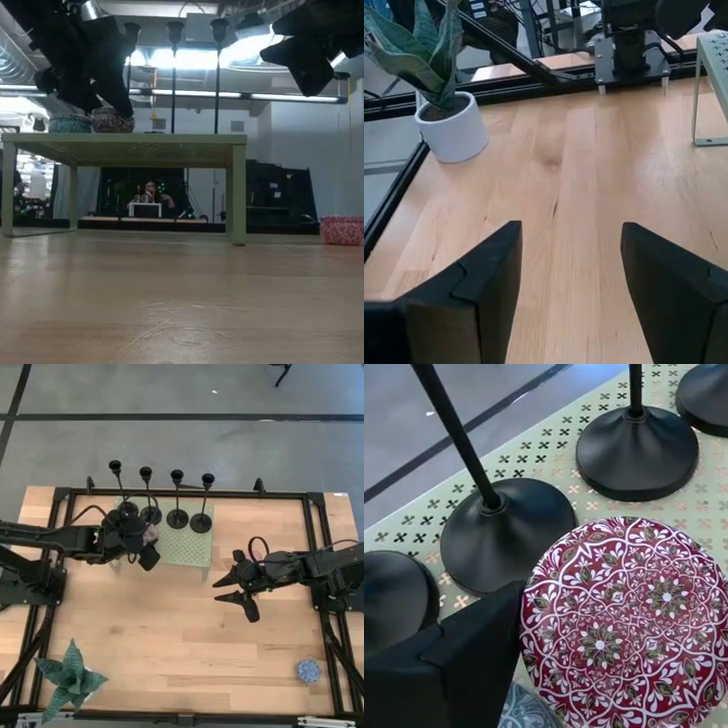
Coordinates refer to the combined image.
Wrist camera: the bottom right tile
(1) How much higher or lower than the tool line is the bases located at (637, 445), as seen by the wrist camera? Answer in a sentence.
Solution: Go 3.7 cm up.
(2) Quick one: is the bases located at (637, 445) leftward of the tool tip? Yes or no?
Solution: no
